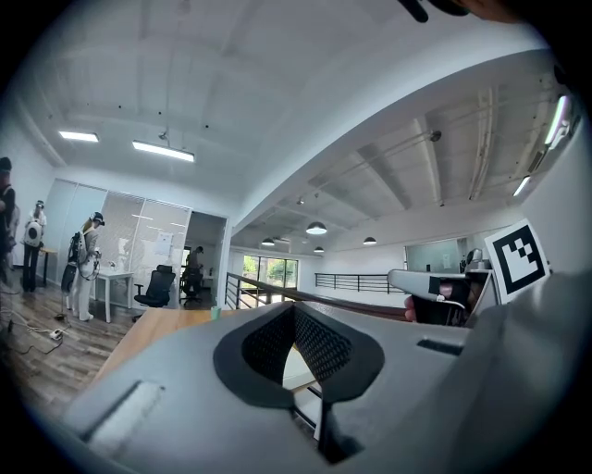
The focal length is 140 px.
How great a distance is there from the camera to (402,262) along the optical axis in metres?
5.090

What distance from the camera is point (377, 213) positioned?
5.432 m

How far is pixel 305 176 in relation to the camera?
142.7 cm

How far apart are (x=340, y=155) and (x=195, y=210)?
10.451 feet

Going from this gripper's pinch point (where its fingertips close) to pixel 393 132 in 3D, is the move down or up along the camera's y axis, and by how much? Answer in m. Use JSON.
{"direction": "up", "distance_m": 2.051}

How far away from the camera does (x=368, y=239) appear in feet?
16.438

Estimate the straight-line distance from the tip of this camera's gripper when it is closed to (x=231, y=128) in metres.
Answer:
3.217

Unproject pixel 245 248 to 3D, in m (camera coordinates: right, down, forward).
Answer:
(-2.123, 0.615, 5.851)

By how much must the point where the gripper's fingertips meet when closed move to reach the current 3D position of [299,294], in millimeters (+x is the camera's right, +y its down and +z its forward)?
(31, 449, 993)

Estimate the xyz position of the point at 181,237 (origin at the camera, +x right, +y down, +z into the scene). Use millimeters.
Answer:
(-2437, 66, 2541)

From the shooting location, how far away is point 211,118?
191.9cm

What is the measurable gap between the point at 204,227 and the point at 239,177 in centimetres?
270.9

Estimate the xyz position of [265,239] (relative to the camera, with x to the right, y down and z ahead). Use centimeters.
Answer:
(-112.4, 19.2, 541.0)

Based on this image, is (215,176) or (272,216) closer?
(215,176)

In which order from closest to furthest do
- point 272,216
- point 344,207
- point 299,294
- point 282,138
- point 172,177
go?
point 299,294 → point 282,138 → point 172,177 → point 344,207 → point 272,216

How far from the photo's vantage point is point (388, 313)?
52.7 centimetres

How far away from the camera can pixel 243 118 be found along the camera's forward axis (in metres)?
2.021

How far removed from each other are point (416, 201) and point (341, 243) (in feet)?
13.111

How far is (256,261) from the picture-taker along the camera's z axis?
6.823 meters

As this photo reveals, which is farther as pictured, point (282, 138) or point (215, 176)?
point (215, 176)

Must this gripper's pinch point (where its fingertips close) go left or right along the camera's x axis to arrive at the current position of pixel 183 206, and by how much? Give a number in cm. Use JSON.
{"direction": "left", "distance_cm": 251.4}

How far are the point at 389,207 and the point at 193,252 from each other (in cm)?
742.9

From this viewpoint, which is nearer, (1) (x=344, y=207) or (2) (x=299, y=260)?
(1) (x=344, y=207)

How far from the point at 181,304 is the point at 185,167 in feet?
11.540

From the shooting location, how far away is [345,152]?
3.512ft

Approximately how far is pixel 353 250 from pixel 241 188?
583.0 centimetres

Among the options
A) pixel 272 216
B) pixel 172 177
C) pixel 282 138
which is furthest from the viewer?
pixel 272 216
